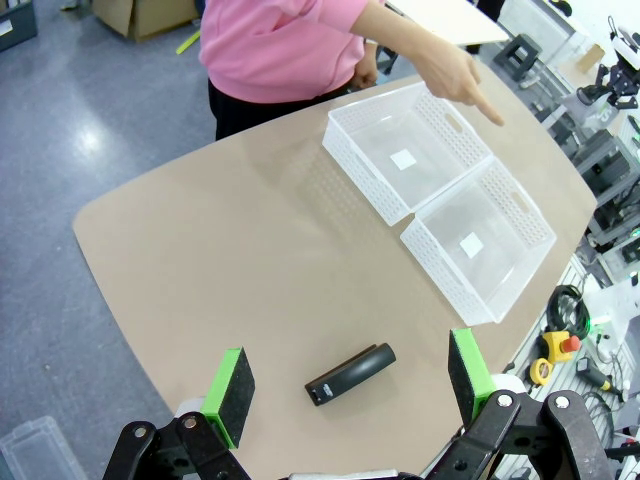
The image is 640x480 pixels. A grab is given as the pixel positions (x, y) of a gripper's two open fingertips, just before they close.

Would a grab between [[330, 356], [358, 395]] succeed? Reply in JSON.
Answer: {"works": true}

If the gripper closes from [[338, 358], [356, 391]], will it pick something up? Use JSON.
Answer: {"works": true}

